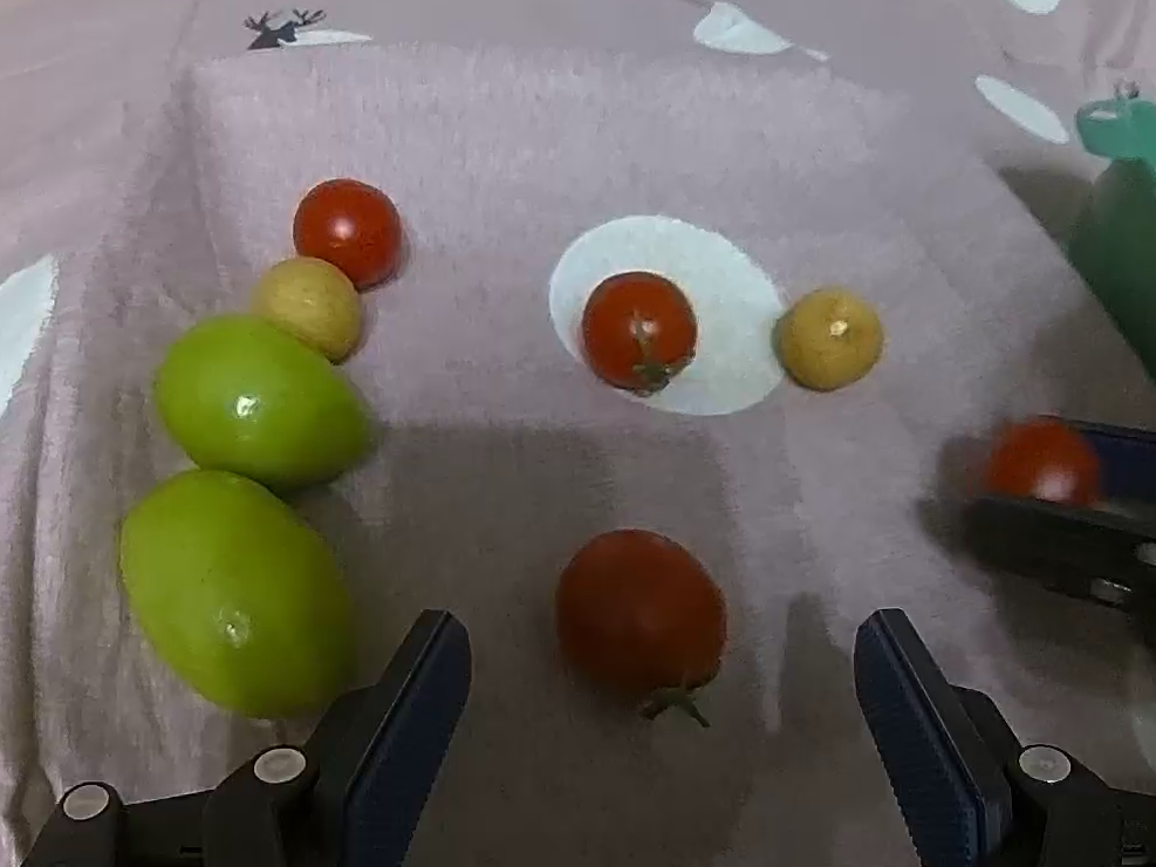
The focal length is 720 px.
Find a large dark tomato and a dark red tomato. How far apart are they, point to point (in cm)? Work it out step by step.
Large dark tomato: at (637, 607), depth ≈ 11.7 cm
Dark red tomato: at (344, 222), depth ≈ 15.8 cm
Gap in the image plane ≈ 10.8 cm
Depth gap = 15.8 - 11.7 = 4.1 cm
Total distance = √(gap in the image plane² + depth gap²) = √(10.8² + 4.1²) = 11.6 cm
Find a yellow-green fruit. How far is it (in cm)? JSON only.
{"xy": [306, 295], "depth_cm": 14.3}
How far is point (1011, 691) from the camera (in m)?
0.15
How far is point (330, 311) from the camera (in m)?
0.15
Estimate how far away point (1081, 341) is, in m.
0.19
